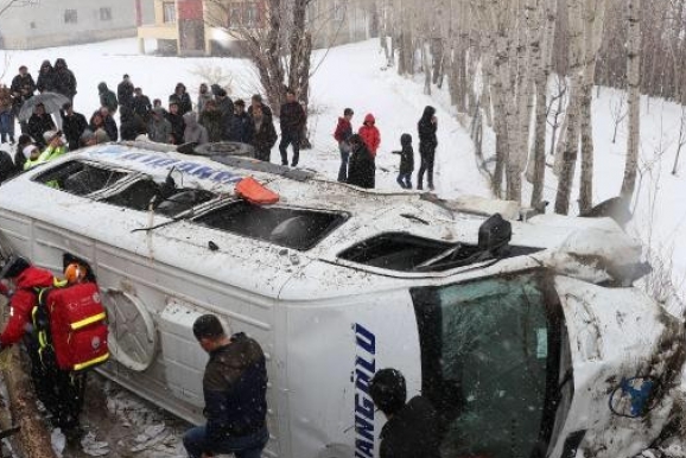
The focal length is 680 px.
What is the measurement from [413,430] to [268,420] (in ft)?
4.55

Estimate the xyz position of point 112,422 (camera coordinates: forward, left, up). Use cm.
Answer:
(498, 170, -143)

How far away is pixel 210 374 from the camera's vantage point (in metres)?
3.45

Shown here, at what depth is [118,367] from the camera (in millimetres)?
5064

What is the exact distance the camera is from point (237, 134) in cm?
1098

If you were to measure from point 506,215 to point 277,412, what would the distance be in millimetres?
1987

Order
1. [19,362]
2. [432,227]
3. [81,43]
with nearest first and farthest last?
[432,227] → [19,362] → [81,43]

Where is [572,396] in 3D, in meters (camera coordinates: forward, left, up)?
(3.74, -1.25, -0.91)

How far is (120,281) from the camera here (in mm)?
4675

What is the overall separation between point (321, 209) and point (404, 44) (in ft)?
89.0

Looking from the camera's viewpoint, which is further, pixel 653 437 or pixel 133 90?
pixel 133 90

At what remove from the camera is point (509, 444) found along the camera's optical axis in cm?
393

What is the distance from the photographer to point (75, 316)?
4.19 m

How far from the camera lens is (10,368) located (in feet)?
16.3

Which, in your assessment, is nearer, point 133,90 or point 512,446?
point 512,446

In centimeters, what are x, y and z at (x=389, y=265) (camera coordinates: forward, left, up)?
(441, -30, -23)

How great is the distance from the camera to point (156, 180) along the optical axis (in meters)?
5.57

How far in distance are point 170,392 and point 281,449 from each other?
1.00 meters

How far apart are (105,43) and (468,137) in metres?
31.0

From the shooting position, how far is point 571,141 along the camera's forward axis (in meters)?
10.0

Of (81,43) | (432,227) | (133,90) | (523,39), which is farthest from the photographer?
(81,43)

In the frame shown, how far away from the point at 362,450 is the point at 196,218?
6.41 feet

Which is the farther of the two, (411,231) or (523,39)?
(523,39)
